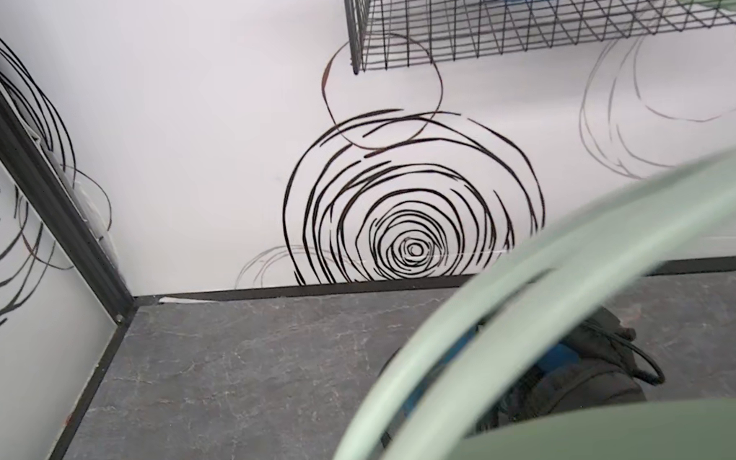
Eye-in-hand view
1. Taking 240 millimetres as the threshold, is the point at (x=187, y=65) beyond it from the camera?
yes
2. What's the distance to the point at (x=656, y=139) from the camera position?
53.1 centimetres
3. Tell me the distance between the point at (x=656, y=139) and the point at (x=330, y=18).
34.4 centimetres
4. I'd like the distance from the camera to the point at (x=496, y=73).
50.7 centimetres
